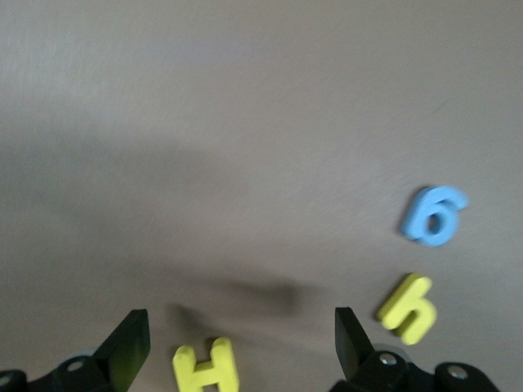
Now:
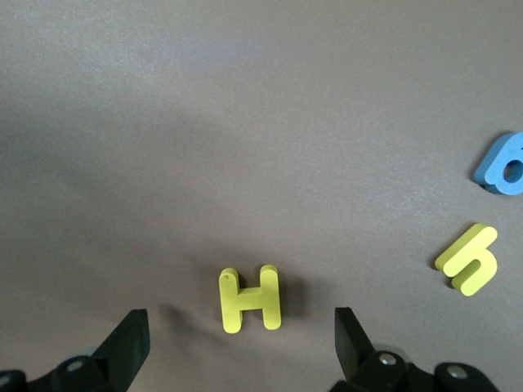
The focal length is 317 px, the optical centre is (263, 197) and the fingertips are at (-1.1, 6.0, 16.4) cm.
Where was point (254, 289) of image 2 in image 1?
[208, 365]
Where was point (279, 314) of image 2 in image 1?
[235, 386]
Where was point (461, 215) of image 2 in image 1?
[394, 266]
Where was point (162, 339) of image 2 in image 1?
out of view
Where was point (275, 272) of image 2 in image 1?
[228, 346]
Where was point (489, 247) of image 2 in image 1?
[426, 296]
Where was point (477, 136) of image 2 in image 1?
[398, 193]
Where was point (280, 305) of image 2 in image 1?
[237, 375]
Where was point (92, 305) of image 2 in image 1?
out of view
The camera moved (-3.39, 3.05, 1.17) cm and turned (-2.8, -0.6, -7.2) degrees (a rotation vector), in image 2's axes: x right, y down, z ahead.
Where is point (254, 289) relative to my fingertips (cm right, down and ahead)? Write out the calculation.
Match in image 1: (208, 365)
Lens distortion: small
Corrected for the turn = (208, 365) rotated by (2.8, 0.6, 7.2) degrees = (194, 338)
Parallax in x = 194 - 254 = -60 px
Pixels from centre = 194 - 263 = -69 px
Depth = (focal length · move right - pixels from centre · move ahead) / parallax = (317 · (-3.39) - (-69) · 1.17) / (-60) = (-1074.63 - (-80.73)) / (-60) = -993.9 / (-60) = 16.6 cm
Right of the camera = (x - centre x) · depth / focal length = (254 - 263) · 16.6 / 317 = -0.5 cm
Down from the camera = (y - centre y) · depth / focal length = (289 - 197) · 16.6 / 317 = 4.8 cm
From the fingertips = (right, down, depth) - fingertips = (-0.5, 4.8, 16.6) - (-1.1, 6.0, 16.4) = (0.6, -1.2, 0.2) cm
Is that point where the fingertips would close? maybe
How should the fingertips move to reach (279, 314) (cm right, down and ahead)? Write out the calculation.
Match in image 1: (235, 386)
Lens distortion: small
Corrected for the turn = (235, 386) rotated by (2.8, 0.6, 7.2) degrees = (217, 361)
Parallax in x = 217 - 279 = -62 px
Pixels from centre = 217 - 263 = -46 px
Depth = (focal length · move right - pixels from centre · move ahead) / parallax = (317 · (-3.39) - (-46) · 1.17) / (-62) = (-1074.63 - (-53.82)) / (-62) = -1020.81 / (-62) = 16.5 cm
Right of the camera = (x - centre x) · depth / focal length = (279 - 263) · 16.5 / 317 = 0.8 cm
Down from the camera = (y - centre y) · depth / focal length = (314 - 197) · 16.5 / 317 = 6.1 cm
From the fingertips = (right, down, depth) - fingertips = (0.8, 6.1, 16.5) - (-1.1, 6.0, 16.4) = (1.9, 0.1, 0.1) cm
Is that point where the fingertips would close? yes
